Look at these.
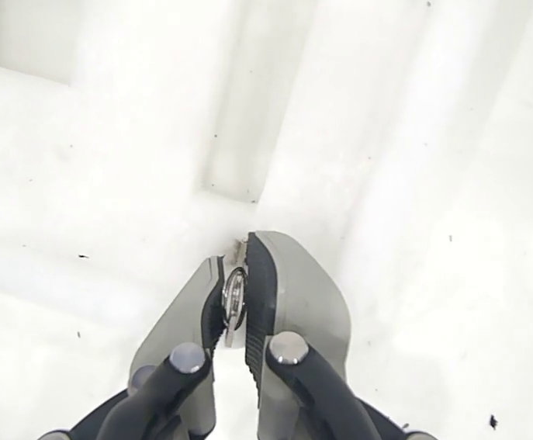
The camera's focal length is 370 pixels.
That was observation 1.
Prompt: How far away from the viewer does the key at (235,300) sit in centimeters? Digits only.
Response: 11.2

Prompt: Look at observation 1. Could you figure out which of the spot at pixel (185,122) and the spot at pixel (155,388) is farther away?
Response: spot at pixel (185,122)

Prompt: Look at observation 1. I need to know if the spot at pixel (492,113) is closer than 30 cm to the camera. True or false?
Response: True.

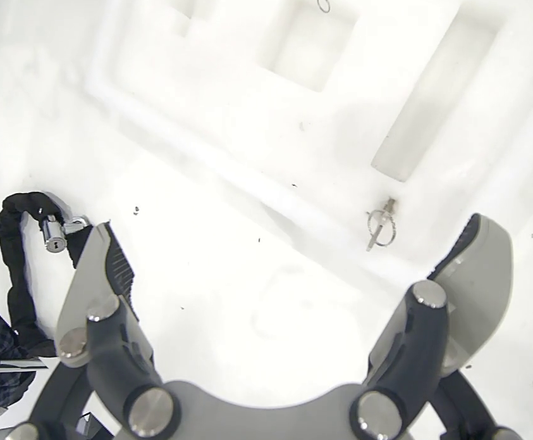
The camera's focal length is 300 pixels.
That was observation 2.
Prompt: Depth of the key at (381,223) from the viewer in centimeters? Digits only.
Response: 17.8

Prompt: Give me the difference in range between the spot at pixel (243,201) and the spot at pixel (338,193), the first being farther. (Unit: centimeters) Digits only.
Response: 6.7

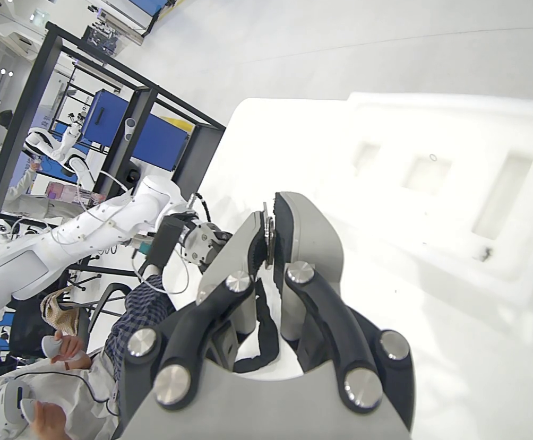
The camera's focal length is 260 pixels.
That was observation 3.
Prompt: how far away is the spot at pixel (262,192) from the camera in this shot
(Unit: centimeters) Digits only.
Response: 56.2

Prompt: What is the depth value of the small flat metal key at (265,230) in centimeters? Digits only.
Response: 11.8

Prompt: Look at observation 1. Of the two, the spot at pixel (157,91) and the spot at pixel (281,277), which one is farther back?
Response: spot at pixel (157,91)

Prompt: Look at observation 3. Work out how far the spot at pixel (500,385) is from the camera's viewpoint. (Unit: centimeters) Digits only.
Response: 23.2

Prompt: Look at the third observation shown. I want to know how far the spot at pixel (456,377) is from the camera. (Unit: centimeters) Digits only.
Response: 26.0

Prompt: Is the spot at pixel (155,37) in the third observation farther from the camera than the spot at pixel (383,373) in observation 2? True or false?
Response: True.

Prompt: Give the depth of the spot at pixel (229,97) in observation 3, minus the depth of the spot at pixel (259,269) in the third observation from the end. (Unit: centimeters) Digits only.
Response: 190.7

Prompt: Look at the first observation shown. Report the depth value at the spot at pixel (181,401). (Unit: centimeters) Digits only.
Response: 7.2

